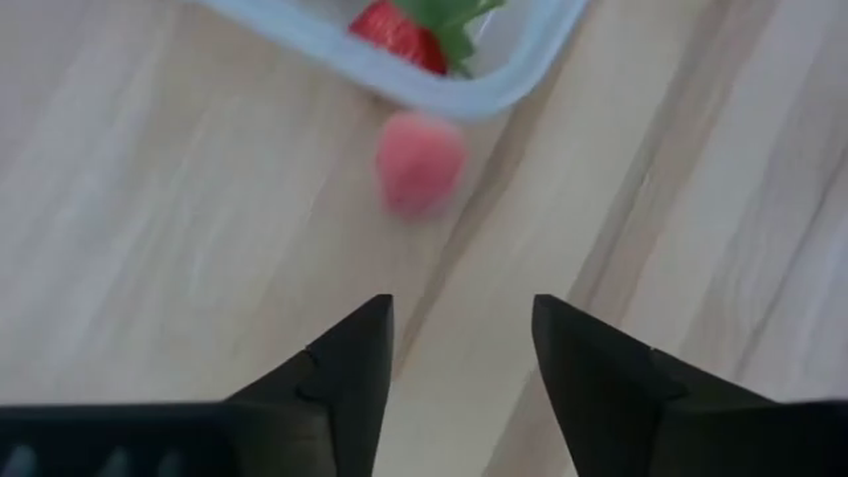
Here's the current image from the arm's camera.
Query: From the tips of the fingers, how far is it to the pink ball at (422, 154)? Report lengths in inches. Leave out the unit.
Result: 1.8
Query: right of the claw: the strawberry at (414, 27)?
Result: Nope
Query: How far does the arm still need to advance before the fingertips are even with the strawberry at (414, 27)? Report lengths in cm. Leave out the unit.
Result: 3.6
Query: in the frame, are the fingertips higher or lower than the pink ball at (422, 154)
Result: Lower
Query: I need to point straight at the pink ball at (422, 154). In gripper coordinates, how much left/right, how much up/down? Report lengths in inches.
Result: left by 0.5 and up by 1.5
